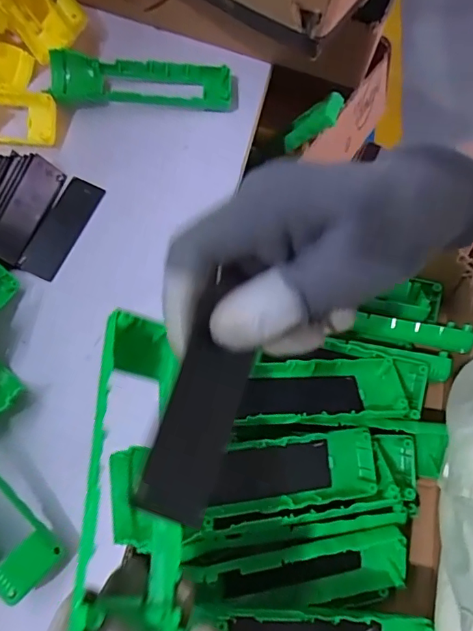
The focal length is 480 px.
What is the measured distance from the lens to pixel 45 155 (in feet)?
1.335

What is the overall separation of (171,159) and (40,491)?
0.937 ft

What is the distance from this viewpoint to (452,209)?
0.189 m

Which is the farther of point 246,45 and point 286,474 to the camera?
point 246,45

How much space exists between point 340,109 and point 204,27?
0.156 metres

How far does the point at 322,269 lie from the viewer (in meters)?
0.169

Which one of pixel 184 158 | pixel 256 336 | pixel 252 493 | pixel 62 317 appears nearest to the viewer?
pixel 256 336

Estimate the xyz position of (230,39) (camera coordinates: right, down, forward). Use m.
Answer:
(-0.005, -0.253, 0.442)

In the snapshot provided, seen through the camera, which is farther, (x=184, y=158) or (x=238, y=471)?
(x=184, y=158)

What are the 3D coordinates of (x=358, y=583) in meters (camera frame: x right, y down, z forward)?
(0.080, 0.176, 0.317)

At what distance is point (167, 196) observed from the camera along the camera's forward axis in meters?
0.419

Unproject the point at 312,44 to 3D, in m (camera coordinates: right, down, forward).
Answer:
(0.055, -0.196, 0.349)

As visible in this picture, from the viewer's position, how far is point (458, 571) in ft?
0.767

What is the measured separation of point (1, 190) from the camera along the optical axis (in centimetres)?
37.9

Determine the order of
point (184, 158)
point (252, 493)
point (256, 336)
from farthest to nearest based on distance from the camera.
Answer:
1. point (184, 158)
2. point (252, 493)
3. point (256, 336)

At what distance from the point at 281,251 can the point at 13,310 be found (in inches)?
10.35

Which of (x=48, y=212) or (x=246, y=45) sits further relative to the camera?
(x=246, y=45)

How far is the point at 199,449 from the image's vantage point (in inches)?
12.44

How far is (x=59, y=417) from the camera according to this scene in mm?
344

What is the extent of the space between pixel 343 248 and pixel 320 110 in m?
0.377

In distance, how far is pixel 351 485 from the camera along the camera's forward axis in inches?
12.40

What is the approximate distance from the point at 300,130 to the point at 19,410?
1.246 feet

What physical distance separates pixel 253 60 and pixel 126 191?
0.594 ft
